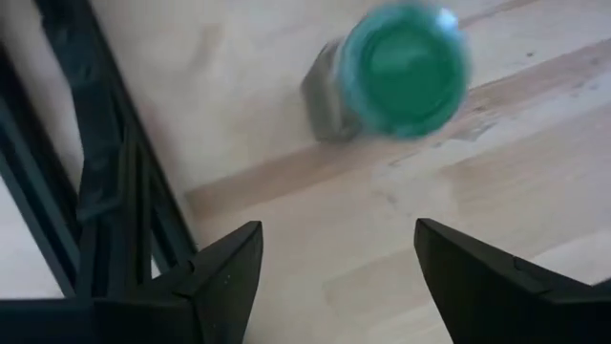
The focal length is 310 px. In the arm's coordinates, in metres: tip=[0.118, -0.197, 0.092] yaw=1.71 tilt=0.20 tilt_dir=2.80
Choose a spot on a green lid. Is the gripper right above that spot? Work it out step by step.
Green lid: at (402, 63)
Spot straight below the gripper: (310, 180)
Gap right in the image ≈ 0.018 m
Gap up in the image ≈ 0.055 m
Image right, in the arm's axes = (cos(yaw), sin(yaw)) = (cos(1.71), sin(1.71)) = (-0.139, 0.990)
Image up, in the arm's axes = (-sin(yaw), cos(yaw)) = (-0.990, -0.139)
Move = gap right · image right + gap up · image up = 0.018 · (-0.139, 0.990) + 0.055 · (-0.990, -0.139) = (-0.057, 0.010) m
Target = tip + move = (0.118, -0.197) + (-0.057, 0.010) = (0.061, -0.187) m
Length of the move = √((-0.057)² + 0.010²) = 0.058 m
Lined up (within 0.02 m)? 0.058 ≥ 0.02, so no
